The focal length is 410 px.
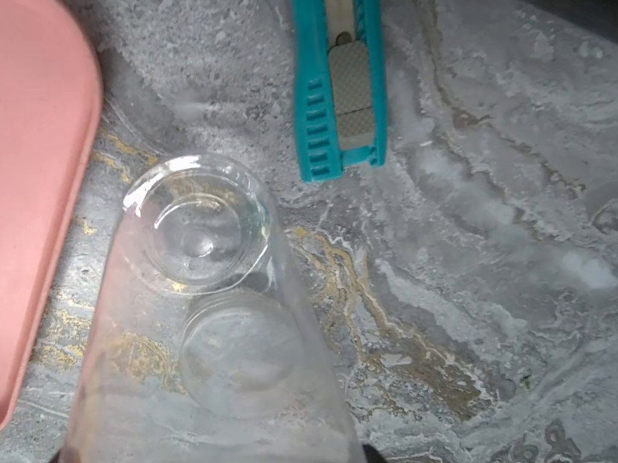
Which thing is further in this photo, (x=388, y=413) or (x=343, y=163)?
(x=388, y=413)

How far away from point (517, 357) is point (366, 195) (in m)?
0.123

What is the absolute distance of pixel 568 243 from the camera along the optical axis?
0.709 feet

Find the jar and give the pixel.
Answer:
(208, 419)

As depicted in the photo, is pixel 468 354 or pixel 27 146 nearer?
pixel 27 146

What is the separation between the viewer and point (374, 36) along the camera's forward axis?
6.02 inches

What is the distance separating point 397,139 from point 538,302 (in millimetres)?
110

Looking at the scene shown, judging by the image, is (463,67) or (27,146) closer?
(27,146)

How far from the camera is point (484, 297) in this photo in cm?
22.0

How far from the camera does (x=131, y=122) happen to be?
0.155m

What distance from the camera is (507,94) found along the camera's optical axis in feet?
0.600

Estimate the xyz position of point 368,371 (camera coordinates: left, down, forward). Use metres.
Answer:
(-0.029, 0.070, 0.227)

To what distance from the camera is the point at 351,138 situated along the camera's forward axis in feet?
0.529

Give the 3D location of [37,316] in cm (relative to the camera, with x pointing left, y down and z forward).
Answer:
(12.9, 3.7, 16.9)

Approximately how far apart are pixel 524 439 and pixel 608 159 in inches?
6.05

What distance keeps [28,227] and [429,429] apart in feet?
0.780

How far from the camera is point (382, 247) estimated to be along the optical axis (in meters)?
0.199

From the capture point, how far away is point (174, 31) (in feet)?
0.480
